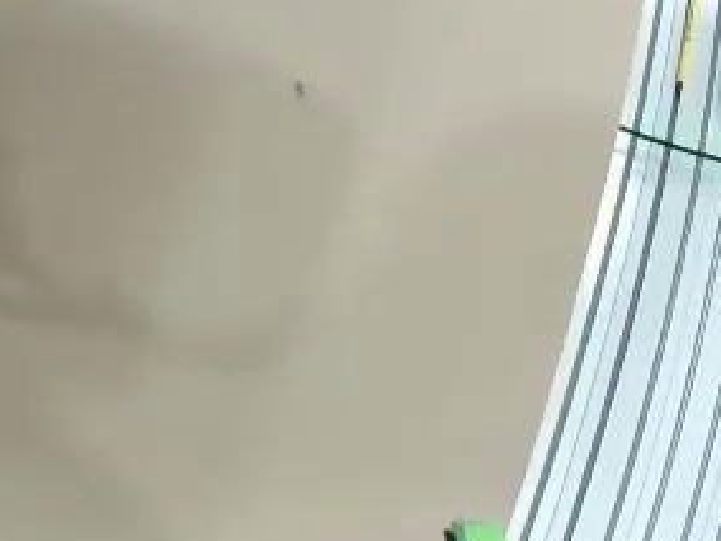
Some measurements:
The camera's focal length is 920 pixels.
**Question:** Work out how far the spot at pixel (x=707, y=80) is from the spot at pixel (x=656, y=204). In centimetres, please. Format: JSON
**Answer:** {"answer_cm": 13.5}

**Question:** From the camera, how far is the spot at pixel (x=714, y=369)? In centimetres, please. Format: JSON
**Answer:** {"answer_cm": 65.8}

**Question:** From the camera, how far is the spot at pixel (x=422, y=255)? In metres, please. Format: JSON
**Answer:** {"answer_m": 0.495}

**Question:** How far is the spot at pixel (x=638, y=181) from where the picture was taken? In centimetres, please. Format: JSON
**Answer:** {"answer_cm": 68.9}

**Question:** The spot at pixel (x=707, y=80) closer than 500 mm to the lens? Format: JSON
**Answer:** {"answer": false}

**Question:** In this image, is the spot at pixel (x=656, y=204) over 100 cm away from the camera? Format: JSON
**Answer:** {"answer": false}

